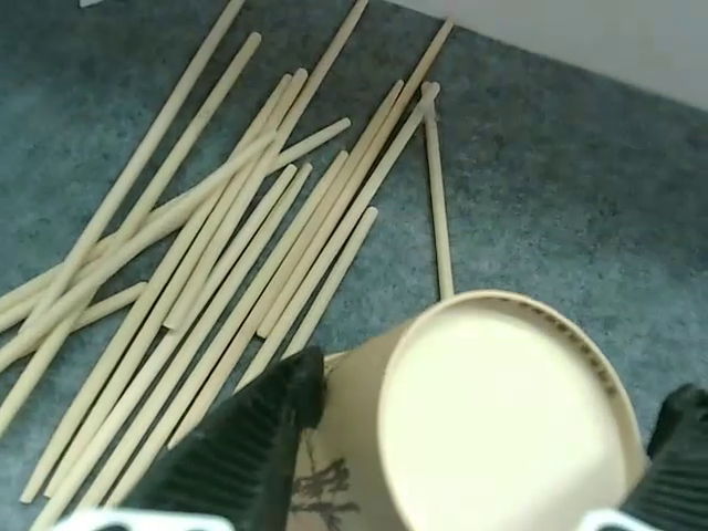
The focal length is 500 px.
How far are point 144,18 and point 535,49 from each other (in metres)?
0.187

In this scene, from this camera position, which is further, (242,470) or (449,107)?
(449,107)

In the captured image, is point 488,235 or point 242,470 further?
point 488,235

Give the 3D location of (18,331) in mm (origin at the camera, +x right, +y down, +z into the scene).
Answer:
(-120, 23, 182)

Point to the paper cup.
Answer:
[497, 431]

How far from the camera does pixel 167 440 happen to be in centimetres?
18.1

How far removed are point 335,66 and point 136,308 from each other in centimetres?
13.6

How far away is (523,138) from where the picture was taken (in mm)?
234

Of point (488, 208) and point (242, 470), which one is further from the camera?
point (488, 208)

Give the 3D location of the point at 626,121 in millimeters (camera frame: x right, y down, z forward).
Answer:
(134, -71, 244)

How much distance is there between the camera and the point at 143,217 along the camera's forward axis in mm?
198

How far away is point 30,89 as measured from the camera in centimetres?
21.1

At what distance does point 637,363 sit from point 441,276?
0.091 meters

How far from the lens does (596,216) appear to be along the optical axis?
0.747ft

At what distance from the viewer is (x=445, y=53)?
0.790ft

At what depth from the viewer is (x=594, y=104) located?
244 mm

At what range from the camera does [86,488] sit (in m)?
0.175

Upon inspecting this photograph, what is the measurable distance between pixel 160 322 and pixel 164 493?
4.70 inches
